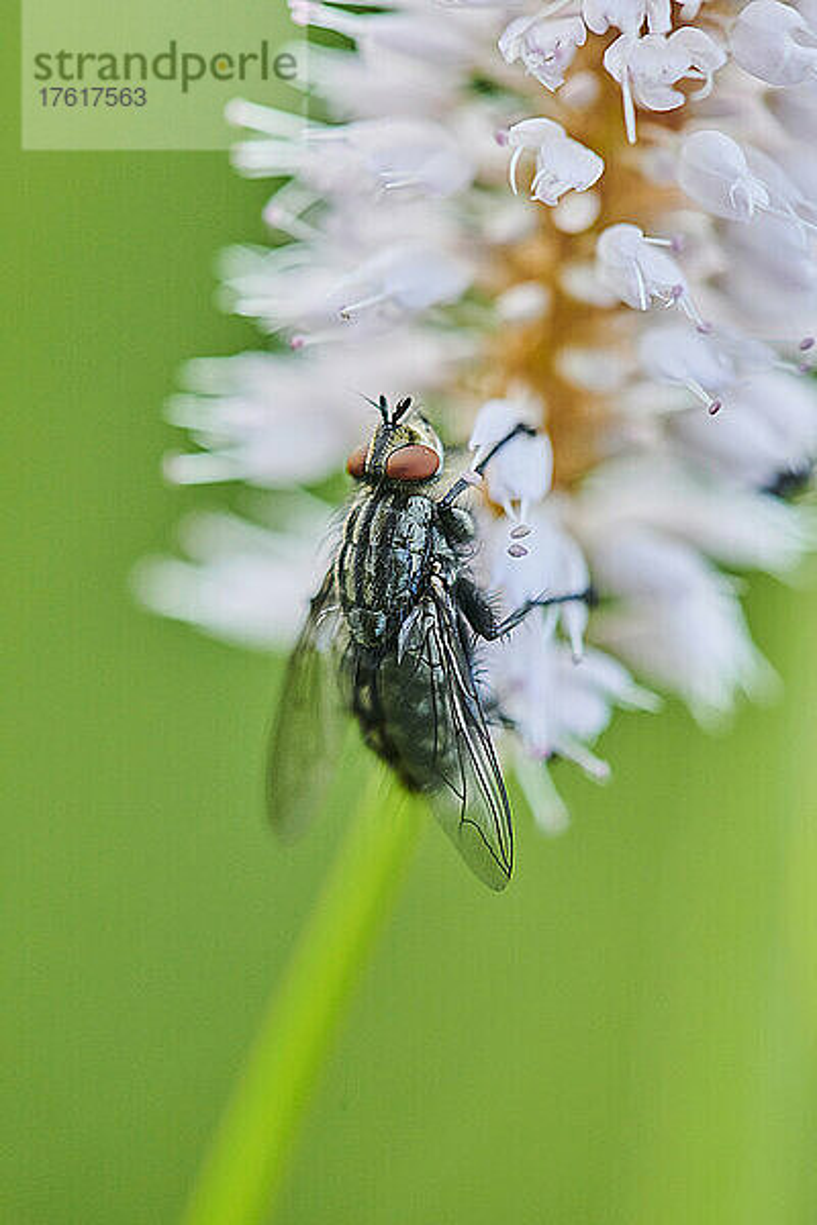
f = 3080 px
1. Between pixel column 546, row 290 and the fly at column 403, row 650, how far is it? Report lengths in m.
Approx. 0.010 meters.
2. What's the distance to the fly at column 403, row 650 from the camera position? Report lengths in m.
Approx. 0.079 meters.
3. For this image, determine the depth of pixel column 289, row 462. Report lengths in m.
Approx. 0.085 meters.
4. What's the z-distance of pixel column 685, row 450 from the camera? Report lengths in m.
Approx. 0.081 meters.
5. Camera-to-pixel column 773, row 47 range? Report lengths in m.
Approx. 0.073 meters.
6. Find the depth of pixel column 546, row 290. Report lengths in m.
Approx. 0.079 meters.
